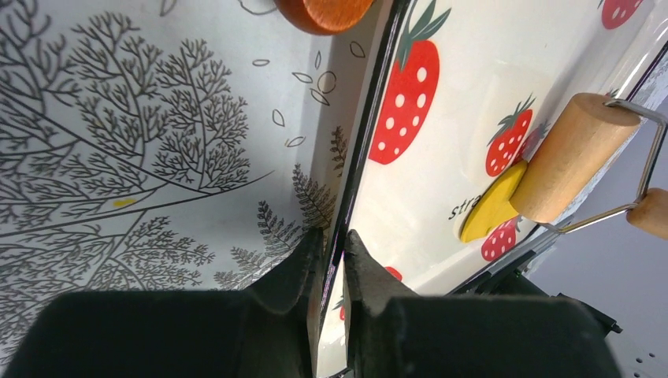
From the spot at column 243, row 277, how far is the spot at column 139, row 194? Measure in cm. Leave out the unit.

6.0

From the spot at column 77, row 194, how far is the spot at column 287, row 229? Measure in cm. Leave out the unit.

7.2

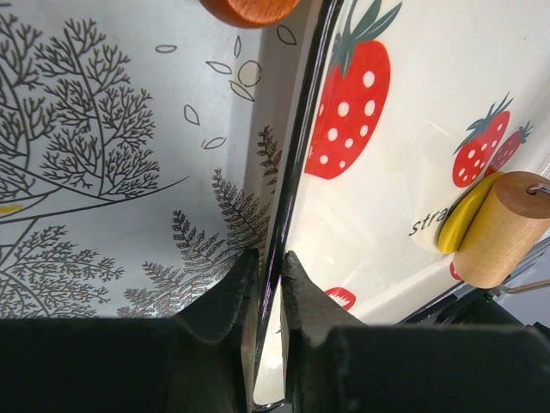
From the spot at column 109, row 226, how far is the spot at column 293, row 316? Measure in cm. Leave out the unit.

5.8

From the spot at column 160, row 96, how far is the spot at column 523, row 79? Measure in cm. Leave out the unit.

19.6

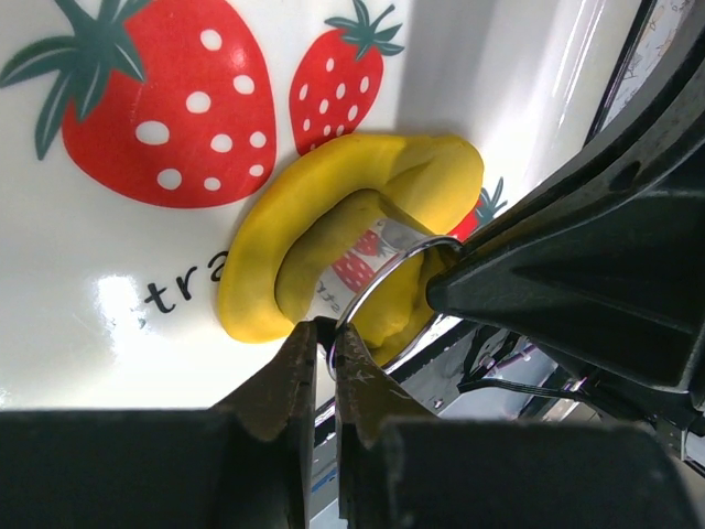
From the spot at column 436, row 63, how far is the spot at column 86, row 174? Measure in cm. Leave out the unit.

10.6

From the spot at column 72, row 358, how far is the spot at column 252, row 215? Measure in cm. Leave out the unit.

6.1

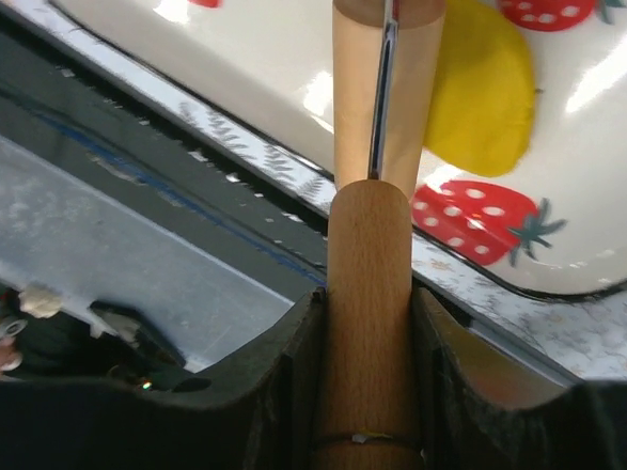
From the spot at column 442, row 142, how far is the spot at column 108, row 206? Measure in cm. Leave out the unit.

30.8

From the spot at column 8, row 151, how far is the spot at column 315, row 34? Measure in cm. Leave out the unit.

31.2

